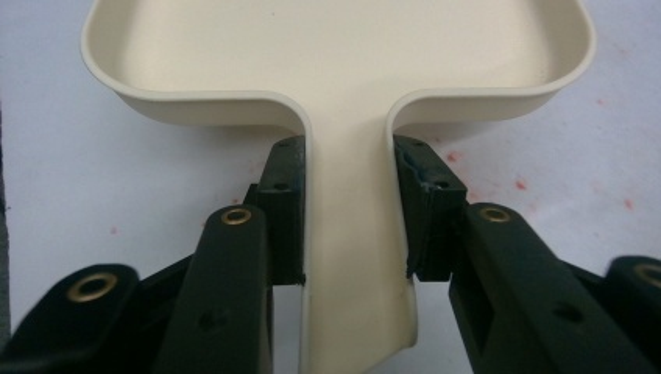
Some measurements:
- In this picture, how far from the camera is the surface at x=286, y=264 in metres? No need to be exact.
- 0.08 metres.
- How far back from the lens is the surface at x=318, y=30 in metres? No need to be exact.
- 0.14 metres.
- Which is nearer to us in this shot, the surface at x=258, y=231 or the surface at x=19, y=287?
- The surface at x=258, y=231.
- Guess how far the surface at x=535, y=72 is from the lens. Give it in metres. No need to be exact.
- 0.12 metres.
